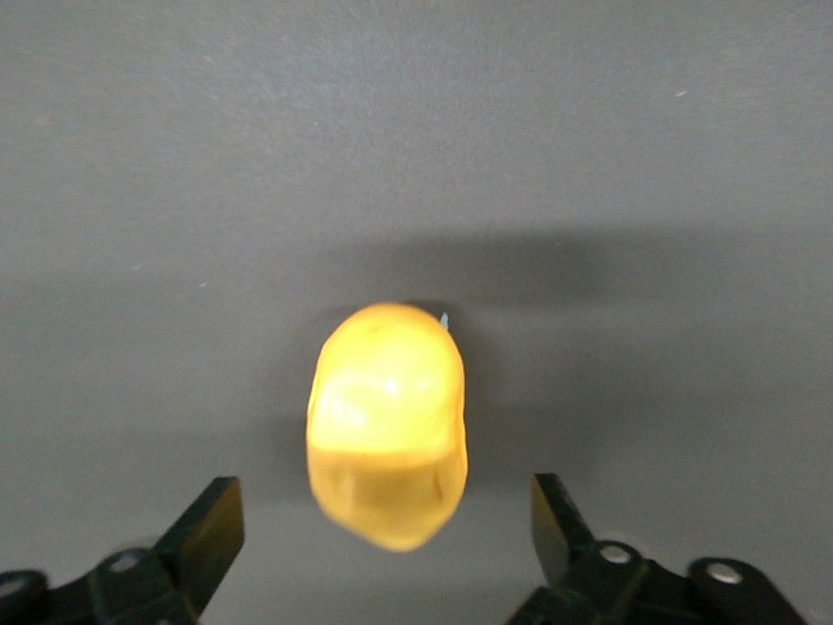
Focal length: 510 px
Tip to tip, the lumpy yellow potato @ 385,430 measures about 8.2 centimeters.
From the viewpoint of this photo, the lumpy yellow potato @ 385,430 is 15.5 centimeters away.
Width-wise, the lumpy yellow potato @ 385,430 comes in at 5.1 centimeters.
